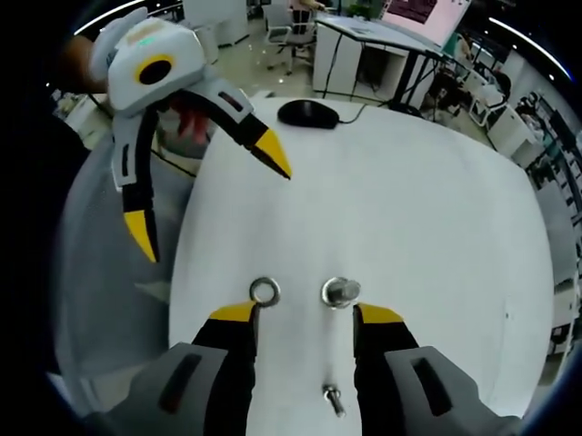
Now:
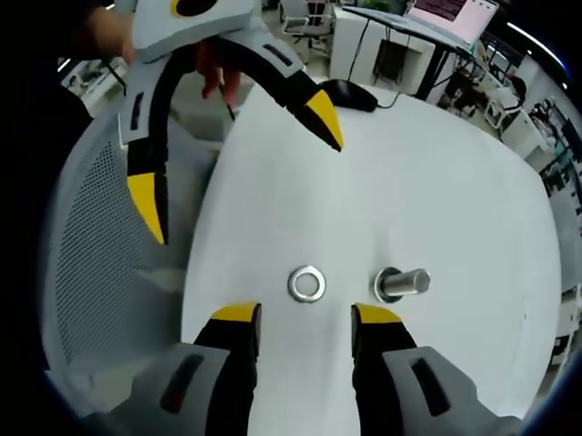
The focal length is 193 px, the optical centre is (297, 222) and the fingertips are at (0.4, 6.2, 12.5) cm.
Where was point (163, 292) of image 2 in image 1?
[157, 301]
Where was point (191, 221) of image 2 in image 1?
[174, 235]
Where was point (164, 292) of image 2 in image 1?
[158, 301]
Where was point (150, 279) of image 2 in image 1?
[146, 290]
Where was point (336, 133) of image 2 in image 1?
[284, 166]
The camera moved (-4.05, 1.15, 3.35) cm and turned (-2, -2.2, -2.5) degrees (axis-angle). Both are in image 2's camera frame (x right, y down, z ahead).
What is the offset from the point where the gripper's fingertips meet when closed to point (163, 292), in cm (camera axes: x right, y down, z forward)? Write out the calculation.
Match in image 1: (157, 301)
Lens distortion: too large to triangulate
Depth ≈ 16.2 cm
Right of the camera ≈ -14.5 cm
Down from the camera ≈ 7.6 cm
From the fingertips = (right, down, depth) - fingertips = (-14.5, 7.6, 16.2) - (0.4, 6.2, 12.5) = (-14.9, 1.4, 3.7) cm
Would closing now pinch that exact spot? no
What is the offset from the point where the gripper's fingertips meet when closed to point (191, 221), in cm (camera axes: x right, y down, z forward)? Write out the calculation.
Match in image 1: (174, 235)
Lens distortion: too large to triangulate
Depth ≈ 20.5 cm
Right of the camera ≈ -12.6 cm
Down from the camera ≈ -0.1 cm
From the fingertips = (right, down, depth) - fingertips = (-12.6, -0.1, 20.5) - (0.4, 6.2, 12.5) = (-13.0, -6.3, 8.0) cm
Would closing now pinch that exact spot? no
